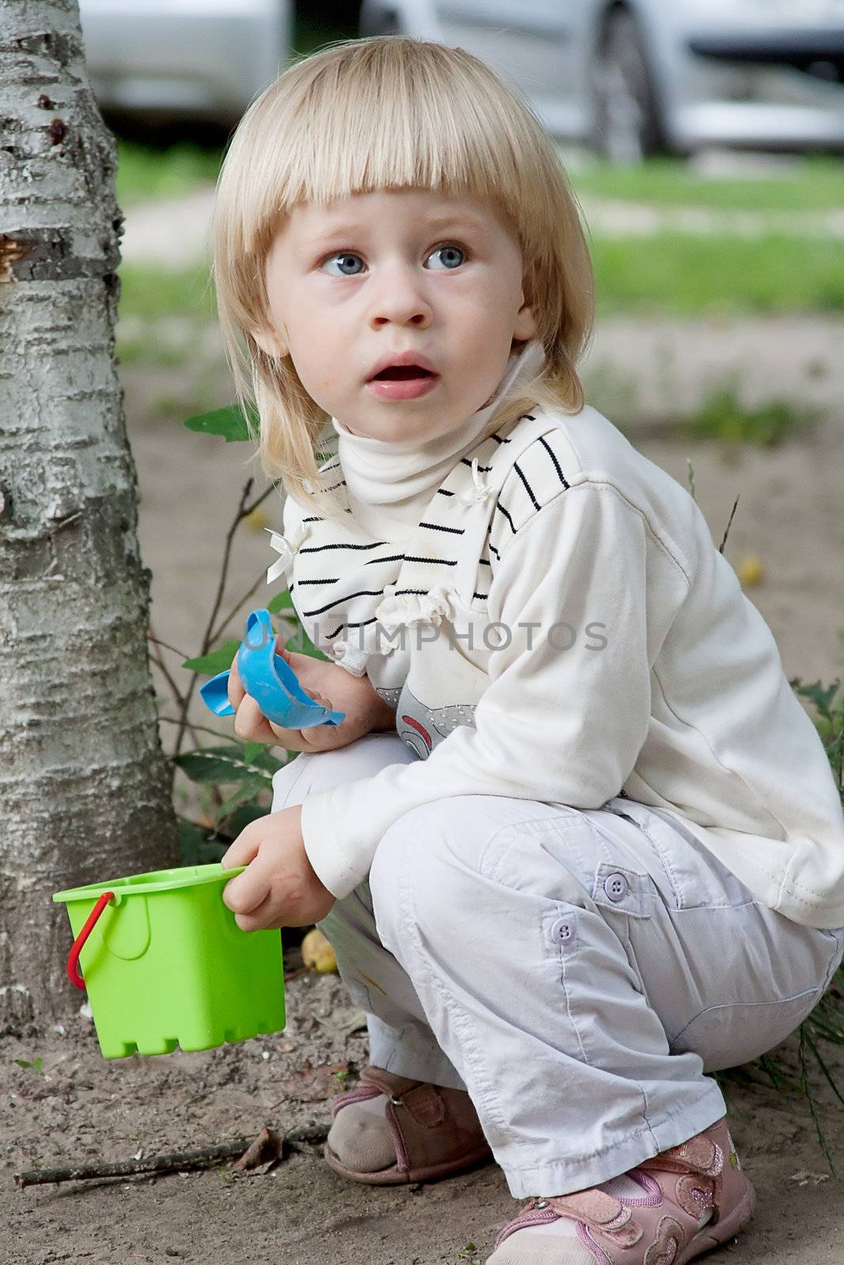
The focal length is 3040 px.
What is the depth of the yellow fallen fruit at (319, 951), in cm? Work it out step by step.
Edges: (314, 927), (325, 974)
Physical size ≈ 7.1 cm
Size in pixels = √((325 - 314)² + (974 - 927)²) = 48 px
Distance = focal length · physical size / size in pixels = 3040 · 7.1 / 48 = 449.7 cm
